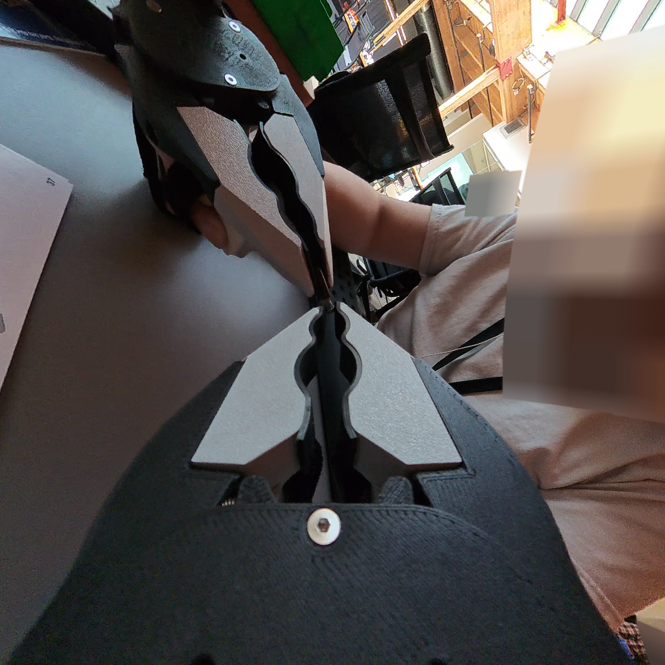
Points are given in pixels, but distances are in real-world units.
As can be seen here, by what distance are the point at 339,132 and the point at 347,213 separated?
745 millimetres

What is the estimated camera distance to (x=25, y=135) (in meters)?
0.148

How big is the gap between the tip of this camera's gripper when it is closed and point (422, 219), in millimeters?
324

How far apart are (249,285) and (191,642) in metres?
0.239

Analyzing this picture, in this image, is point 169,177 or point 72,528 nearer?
point 72,528

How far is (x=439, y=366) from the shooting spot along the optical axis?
0.364m

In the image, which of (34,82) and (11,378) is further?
(34,82)

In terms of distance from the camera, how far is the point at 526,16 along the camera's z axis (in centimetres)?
429.3

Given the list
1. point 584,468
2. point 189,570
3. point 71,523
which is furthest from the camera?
point 584,468

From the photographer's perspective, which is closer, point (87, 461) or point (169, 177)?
point (87, 461)

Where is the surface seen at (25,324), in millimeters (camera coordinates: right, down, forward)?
(-134, -3, 122)

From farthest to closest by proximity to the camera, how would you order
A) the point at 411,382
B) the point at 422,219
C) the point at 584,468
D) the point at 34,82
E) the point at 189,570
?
the point at 422,219 → the point at 584,468 → the point at 34,82 → the point at 411,382 → the point at 189,570

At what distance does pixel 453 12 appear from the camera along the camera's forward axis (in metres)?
4.765

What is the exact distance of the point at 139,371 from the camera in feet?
0.501

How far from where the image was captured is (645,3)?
338.2 centimetres

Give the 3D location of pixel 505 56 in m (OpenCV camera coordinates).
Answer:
(2.888, -4.590, 4.648)

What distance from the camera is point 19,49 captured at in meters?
0.162

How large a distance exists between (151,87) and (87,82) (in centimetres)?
12.9

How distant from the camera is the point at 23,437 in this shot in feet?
0.359

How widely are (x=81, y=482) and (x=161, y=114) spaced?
0.161 meters

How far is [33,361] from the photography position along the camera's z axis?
0.119 meters

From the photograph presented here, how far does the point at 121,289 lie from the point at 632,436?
43.6 centimetres

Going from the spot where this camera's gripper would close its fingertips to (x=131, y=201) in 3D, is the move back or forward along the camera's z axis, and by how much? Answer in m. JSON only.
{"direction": "forward", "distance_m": 0.033}

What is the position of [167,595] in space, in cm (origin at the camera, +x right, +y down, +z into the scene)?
(-2.5, 4.0, 4.3)

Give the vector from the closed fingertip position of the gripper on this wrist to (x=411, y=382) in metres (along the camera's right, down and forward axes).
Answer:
(0.025, 0.030, -0.067)

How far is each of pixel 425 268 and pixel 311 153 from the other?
32.1cm

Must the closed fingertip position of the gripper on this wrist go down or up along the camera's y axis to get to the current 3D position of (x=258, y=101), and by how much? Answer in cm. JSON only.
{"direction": "up", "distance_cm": 11.0}
